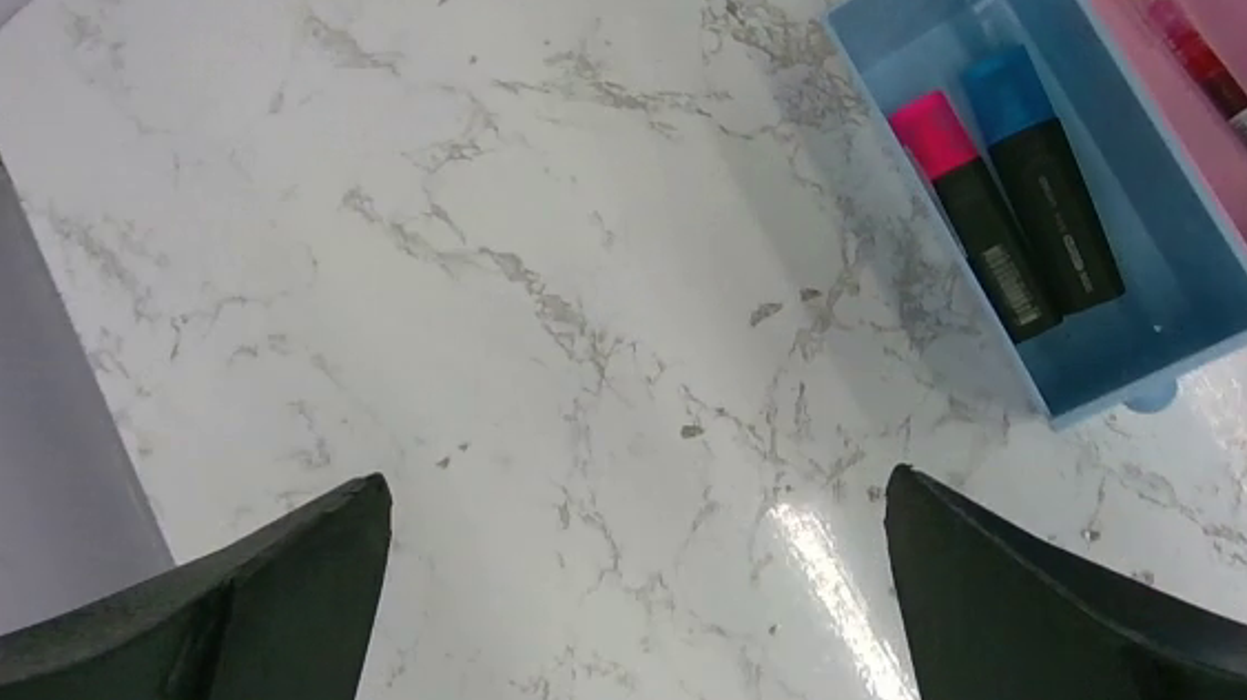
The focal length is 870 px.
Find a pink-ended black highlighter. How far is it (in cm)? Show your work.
Pixel: (929, 129)
Edges: (915, 103), (1043, 331)
Size in pixels = sqrt((1043 - 915)^2 + (331 - 103)^2) = 261 px
Actual size: about 10.3 cm
Distance = focal length * actual size / size in pixels = 870 * 10.3 / 261 = 34.3 cm
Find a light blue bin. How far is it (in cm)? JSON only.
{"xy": [1199, 302], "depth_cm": 31.6}
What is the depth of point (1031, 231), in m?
0.34
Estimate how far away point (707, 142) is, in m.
0.39
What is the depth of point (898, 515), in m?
0.14
